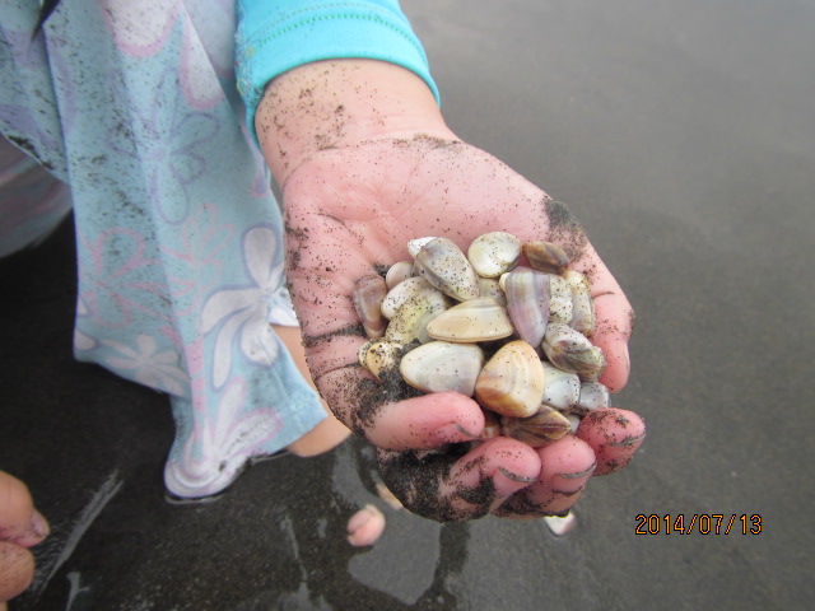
Please estimate the real-world length of the pile of seashells, taking its longest visible dimension. [millimetres] Reply in plain English.
Answer: Physically, the pile of seashells is about 78 mm in length.
